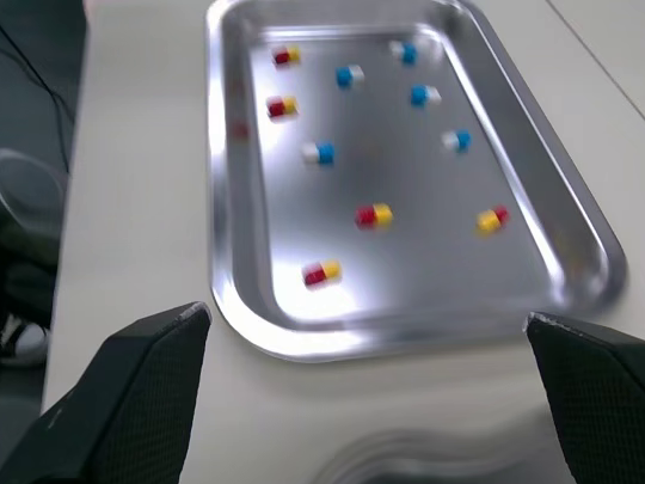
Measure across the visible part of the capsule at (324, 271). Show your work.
Physical size ~ 2.0 cm
Edges: (304, 277), (341, 267)
Size in pixels = sqrt((341 - 304)**2 + (277 - 267)**2) = 38 px
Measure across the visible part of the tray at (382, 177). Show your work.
Physical size ~ 20.8 cm
Edges: (210, 182), (577, 173)
Size in pixels = sqrt((577 - 210)**2 + (182 - 173)**2) = 367 px
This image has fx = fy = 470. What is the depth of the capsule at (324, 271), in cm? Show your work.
Depth = focal length * physical size / size in pixels = 470 * 2.0 / 38 = 24.7 cm
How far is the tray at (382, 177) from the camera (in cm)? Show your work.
Depth = focal length * physical size / size in pixels = 470 * 20.8 / 367 = 26.6 cm
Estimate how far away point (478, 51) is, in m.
0.34
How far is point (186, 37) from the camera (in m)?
0.35
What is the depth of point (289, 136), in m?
0.30
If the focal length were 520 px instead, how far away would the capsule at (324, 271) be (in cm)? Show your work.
Depth = focal length * physical size / size in pixels = 520 * 2.0 / 38 = 27.4 cm
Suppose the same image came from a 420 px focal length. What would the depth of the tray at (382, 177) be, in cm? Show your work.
Depth = focal length * physical size / size in pixels = 420 * 20.8 / 367 = 23.8 cm
